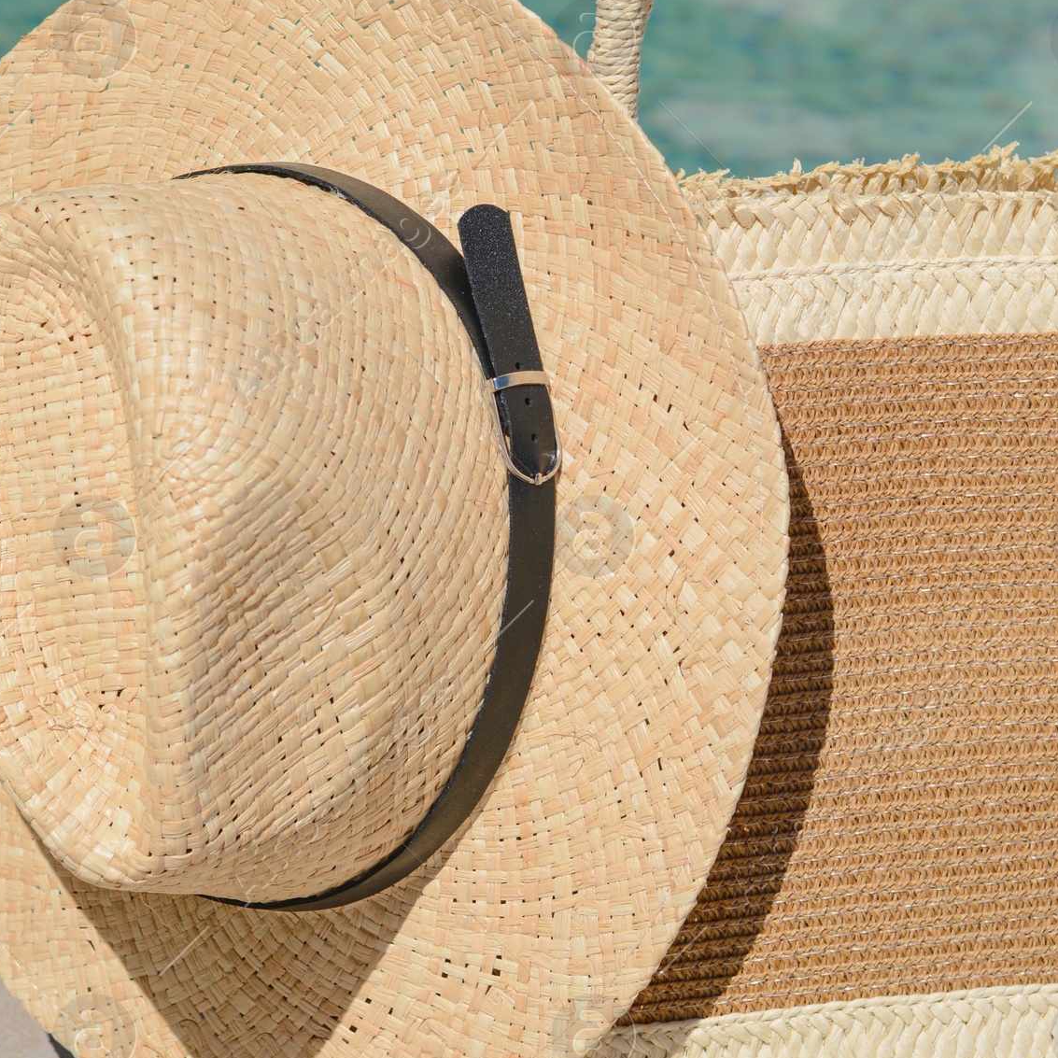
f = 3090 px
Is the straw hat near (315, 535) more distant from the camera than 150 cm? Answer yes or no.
no

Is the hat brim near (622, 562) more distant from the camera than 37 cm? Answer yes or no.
yes

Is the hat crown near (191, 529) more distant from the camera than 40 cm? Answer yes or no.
yes

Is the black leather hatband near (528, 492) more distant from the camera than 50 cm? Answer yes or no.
yes

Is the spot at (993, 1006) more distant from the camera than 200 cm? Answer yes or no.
no

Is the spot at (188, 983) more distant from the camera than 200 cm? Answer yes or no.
no

